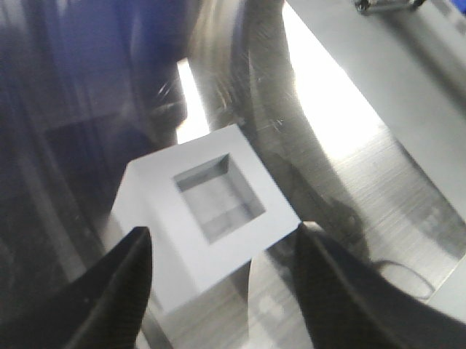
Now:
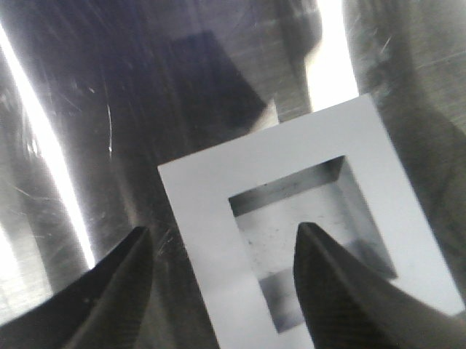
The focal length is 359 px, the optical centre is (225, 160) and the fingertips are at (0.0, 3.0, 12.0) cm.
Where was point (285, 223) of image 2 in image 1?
[203, 196]
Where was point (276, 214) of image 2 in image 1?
[198, 191]
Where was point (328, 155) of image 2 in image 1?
[220, 154]
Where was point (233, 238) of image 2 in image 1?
[179, 199]
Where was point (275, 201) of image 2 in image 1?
[196, 185]
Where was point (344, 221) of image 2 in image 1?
[234, 194]
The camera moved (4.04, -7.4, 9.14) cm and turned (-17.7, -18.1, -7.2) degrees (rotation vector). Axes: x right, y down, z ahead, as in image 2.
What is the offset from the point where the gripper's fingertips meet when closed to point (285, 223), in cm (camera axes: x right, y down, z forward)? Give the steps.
Match in image 1: (203, 196)
Lens distortion: small
With the camera's turn undone = (203, 196) rotated by (17.7, 18.1, 7.2) degrees = (322, 87)
Parallax in y = 87 - 223 = -136 px
Pixels from centre = 87 - 160 = -73 px
Depth = (focal length · move down - pixels from centre · move ahead) / parallax = (359 · (-7.4) - (-73) · 9.14) / (-136) = (-2656.6 - (-667.22)) / (-136) = -1989.38 / (-136) = 14.6 cm
Right of the camera = (x - centre x) · depth / focal length = (285 - 225) · 14.6 / 359 = 2.4 cm
Down from the camera = (y - centre y) · depth / focal length = (223 - 160) · 14.6 / 359 = 2.6 cm
From the fingertips = (right, down, depth) - fingertips = (2.4, 2.6, 14.6) - (0.0, 3.0, 12.0) = (2.4, -0.4, 2.6) cm
Would the fingertips close on that exact spot? no
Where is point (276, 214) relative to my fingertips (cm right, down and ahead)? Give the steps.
Match in image 1: (198, 191)
Lens distortion: small
With the camera's turn undone = (198, 191) rotated by (17.7, 18.1, 7.2) degrees = (318, 81)
Parallax in y = 81 - 214 = -133 px
Pixels from centre = 81 - 160 = -79 px
Depth = (focal length · move down - pixels from centre · move ahead) / parallax = (359 · (-7.4) - (-79) · 9.14) / (-133) = (-2656.6 - (-722.06)) / (-133) = -1934.54 / (-133) = 14.5 cm
Right of the camera = (x - centre x) · depth / focal length = (276 - 225) · 14.5 / 359 = 2.1 cm
Down from the camera = (y - centre y) · depth / focal length = (214 - 160) · 14.5 / 359 = 2.2 cm
From the fingertips = (right, down, depth) - fingertips = (2.1, 2.2, 14.5) - (0.0, 3.0, 12.0) = (2.1, -0.8, 2.5) cm
Would the fingertips close on that exact spot? no
